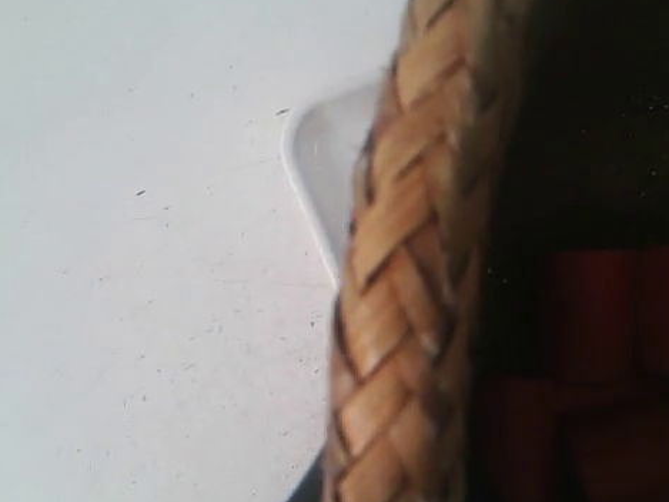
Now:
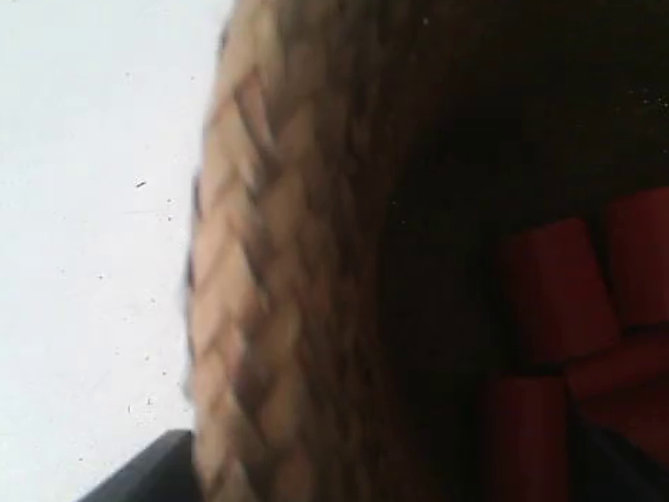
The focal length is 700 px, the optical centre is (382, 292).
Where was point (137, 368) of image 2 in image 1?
[133, 365]
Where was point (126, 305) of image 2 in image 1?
[124, 306]
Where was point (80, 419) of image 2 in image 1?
[78, 413]
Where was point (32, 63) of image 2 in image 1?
[41, 78]
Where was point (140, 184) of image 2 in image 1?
[139, 193]
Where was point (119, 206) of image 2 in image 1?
[119, 212]
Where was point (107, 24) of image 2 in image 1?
[113, 44]
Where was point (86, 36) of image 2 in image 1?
[92, 54]
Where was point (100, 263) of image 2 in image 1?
[100, 265]
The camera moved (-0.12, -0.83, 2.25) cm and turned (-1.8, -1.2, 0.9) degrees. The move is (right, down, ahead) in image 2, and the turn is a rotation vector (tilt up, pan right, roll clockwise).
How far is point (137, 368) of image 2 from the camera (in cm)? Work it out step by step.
Match in image 1: (133, 365)
Lens distortion: small
Corrected for the turn = (133, 365) rotated by (1.8, 1.2, -0.9) degrees = (151, 346)
Parallax in y = 346 - 368 = -22 px
Pixels from centre = 346 - 292 = 54 px
Depth = (focal length × move down - pixels from centre × move ahead) / parallax = (700 × (-0.83) - 54 × 2.25) / (-22) = (-581 - 121.5) / (-22) = -702.5 / (-22) = 31.9 cm
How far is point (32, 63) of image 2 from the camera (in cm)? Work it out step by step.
Match in image 1: (41, 78)
Lens distortion: small
Corrected for the turn = (41, 78) rotated by (1.8, 1.2, -0.9) degrees = (52, 61)
Parallax in x = 52 - 32 = 20 px
Pixels from centre = 52 - 382 = -330 px
Depth = (focal length × move right - pixels from centre × move ahead) / parallax = (700 × (-0.12) - (-330) × 2.25) / 20 = (-84 - (-742.5)) / 20 = 658.5 / 20 = 32.9 cm
